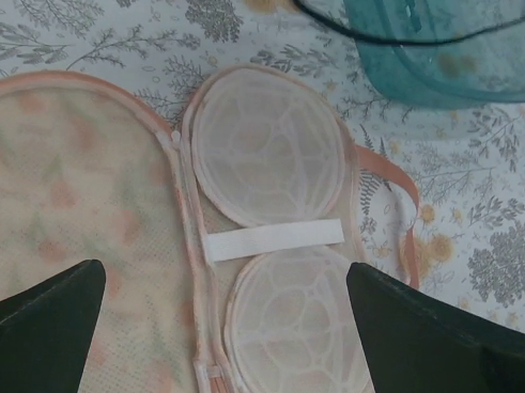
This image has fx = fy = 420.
fingertip-to-bag at column 219, row 220 lateral offset	Left by 0.3 inches
the floral table cover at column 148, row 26 lateral offset from jaws	Left by 2.9 inches
the floral table cover distance along gripper axis	11.6 inches
gripper approach offset of the bag at column 219, row 220	5.5 inches
